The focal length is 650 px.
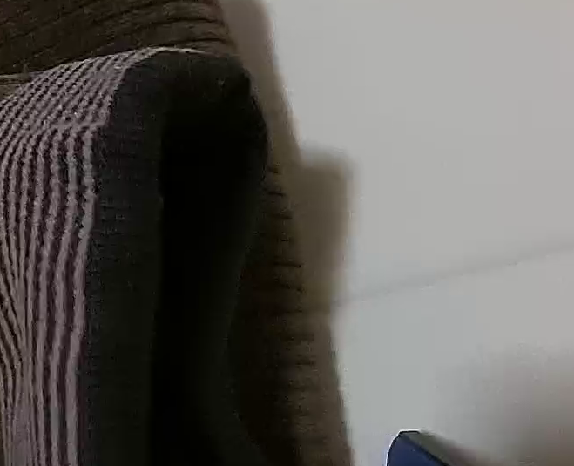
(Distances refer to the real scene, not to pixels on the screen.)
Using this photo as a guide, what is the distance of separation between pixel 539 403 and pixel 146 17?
0.14 m

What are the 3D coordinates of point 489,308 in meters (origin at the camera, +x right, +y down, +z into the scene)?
(0.053, 0.019, 0.164)

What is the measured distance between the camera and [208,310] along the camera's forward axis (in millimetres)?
123

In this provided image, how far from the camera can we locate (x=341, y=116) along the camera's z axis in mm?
191

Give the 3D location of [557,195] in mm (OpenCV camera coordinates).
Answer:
(73, -11, 166)

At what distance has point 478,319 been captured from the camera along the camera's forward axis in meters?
0.16

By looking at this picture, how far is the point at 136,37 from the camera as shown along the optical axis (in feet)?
0.50

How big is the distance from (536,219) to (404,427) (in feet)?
0.21

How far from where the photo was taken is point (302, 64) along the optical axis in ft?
0.66

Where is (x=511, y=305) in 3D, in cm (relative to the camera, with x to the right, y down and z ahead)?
(5.9, 1.8, 16.2)

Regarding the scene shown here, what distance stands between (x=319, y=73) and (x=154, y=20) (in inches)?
2.43

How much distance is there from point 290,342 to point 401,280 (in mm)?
35

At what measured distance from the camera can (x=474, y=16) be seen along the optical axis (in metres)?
0.19

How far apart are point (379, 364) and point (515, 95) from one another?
0.09 m

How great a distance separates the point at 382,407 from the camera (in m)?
0.16

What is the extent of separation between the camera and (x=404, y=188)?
180 mm

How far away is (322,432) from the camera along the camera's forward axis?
16.2 centimetres

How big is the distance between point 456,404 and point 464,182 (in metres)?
0.06
